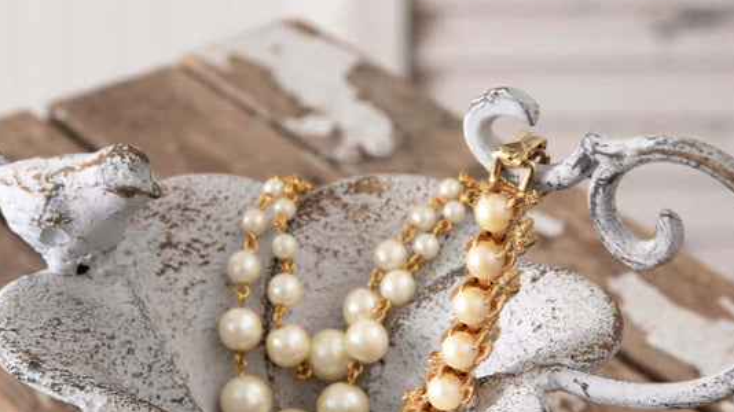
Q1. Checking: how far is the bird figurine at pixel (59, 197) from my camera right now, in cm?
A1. 42 centimetres

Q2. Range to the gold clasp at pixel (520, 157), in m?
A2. 0.40 metres

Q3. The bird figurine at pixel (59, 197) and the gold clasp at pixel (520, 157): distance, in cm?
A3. 9 centimetres

